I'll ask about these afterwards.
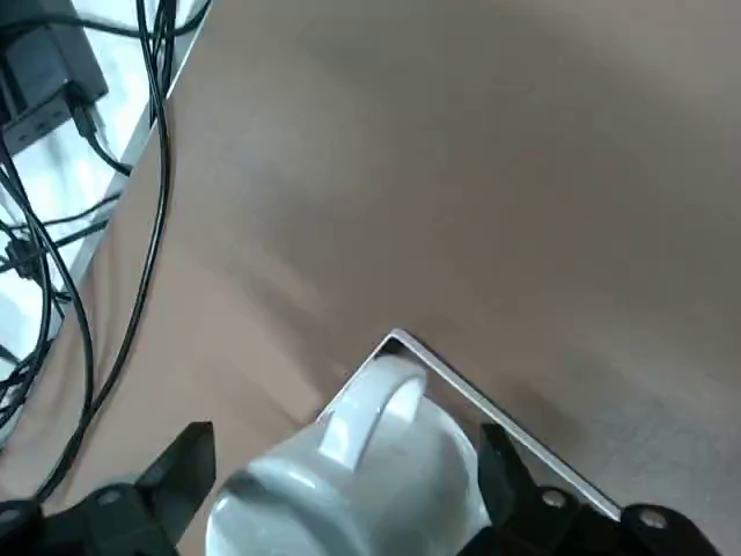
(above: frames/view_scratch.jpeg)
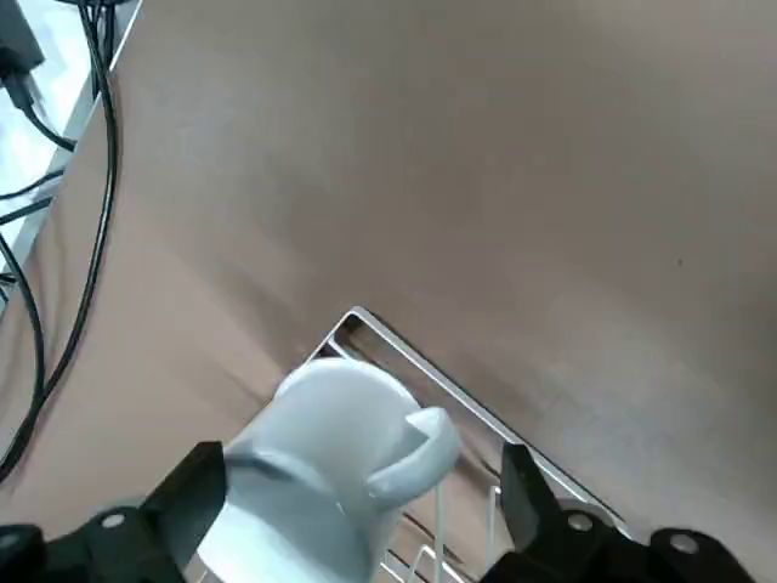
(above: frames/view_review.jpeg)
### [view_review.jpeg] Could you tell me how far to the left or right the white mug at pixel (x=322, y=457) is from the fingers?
left 13 millimeters

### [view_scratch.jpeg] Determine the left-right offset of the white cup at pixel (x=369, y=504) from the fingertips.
right 8 millimeters

